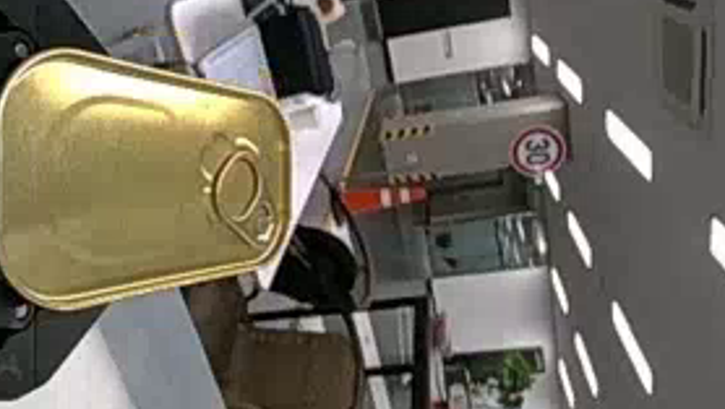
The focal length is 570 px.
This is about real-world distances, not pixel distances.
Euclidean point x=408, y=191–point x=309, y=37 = 3.42 m
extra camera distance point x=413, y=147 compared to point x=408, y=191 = 2.97 m
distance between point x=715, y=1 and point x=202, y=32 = 3.32 m
